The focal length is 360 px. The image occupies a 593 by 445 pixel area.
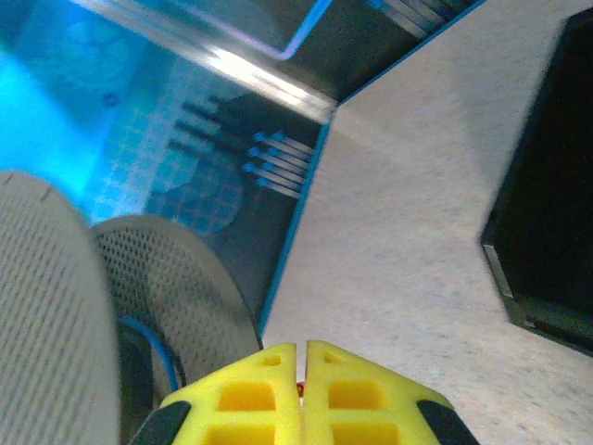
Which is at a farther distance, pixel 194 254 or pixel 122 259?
pixel 122 259

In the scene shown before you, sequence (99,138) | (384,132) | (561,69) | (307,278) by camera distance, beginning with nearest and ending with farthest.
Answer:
1. (561,69)
2. (384,132)
3. (307,278)
4. (99,138)

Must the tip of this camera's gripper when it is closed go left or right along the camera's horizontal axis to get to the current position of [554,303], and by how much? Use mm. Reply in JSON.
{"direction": "right", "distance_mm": 139}

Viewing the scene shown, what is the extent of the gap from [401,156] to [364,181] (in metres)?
0.08

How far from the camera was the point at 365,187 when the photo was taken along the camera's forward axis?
1.781 feet

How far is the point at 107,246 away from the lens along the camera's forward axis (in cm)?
19.1

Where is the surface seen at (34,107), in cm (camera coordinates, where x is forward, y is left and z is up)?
(65.1, 47.8, 21.6)

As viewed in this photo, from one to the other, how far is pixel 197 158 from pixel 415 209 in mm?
495

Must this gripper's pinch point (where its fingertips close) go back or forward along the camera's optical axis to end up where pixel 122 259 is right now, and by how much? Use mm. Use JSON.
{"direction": "forward", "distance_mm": 88}

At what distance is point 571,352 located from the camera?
22.0 cm

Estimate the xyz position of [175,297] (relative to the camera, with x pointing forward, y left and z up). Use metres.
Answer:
(0.156, 0.053, -0.031)

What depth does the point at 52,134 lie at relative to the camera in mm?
660

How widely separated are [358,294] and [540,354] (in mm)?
238

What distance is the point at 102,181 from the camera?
0.69 m

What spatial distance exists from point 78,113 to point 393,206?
606 millimetres

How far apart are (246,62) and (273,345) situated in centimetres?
57.4

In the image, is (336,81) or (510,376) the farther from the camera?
(336,81)

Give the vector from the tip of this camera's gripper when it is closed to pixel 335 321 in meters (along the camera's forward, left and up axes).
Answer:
(0.393, -0.050, -0.092)

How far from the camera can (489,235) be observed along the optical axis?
0.684ft

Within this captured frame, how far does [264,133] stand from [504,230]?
2.170 feet

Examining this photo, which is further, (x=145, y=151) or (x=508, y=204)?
(x=145, y=151)

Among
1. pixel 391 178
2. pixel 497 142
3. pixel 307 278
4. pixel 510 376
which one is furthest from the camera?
pixel 307 278

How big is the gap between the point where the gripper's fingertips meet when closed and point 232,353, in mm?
51

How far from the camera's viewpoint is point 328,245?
0.59m

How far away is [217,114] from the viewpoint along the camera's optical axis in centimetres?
76.8

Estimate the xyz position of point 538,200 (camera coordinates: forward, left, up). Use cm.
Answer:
(21.0, -14.1, 1.5)

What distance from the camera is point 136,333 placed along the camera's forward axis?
0.520 ft
